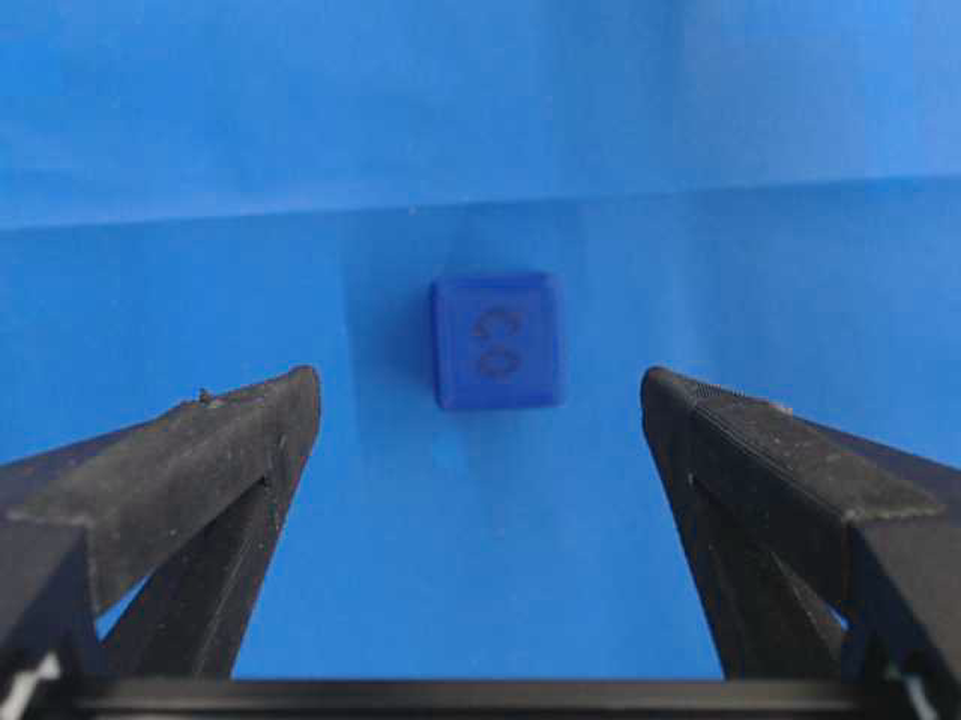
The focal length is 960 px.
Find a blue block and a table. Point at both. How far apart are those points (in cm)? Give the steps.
Blue block: pixel (499, 341), depth ≈ 28.5 cm
Table: pixel (227, 120), depth ≈ 31.9 cm
Gap across the image ≈ 11.6 cm
Depth gap = 31.9 − 28.5 = 3.4 cm
Distance = √(gap across the image² + depth gap²) = √(11.6² + 3.4²) = 12.1 cm
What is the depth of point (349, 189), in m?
0.322
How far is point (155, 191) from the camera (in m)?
0.320
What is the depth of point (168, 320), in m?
0.324
